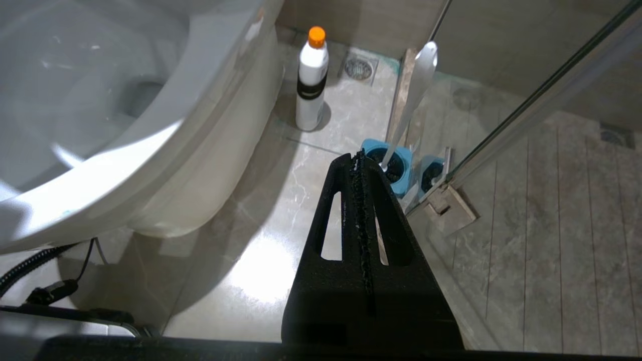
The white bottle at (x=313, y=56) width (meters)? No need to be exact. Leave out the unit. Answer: 0.06
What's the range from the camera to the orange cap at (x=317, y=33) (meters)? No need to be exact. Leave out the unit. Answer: 0.60
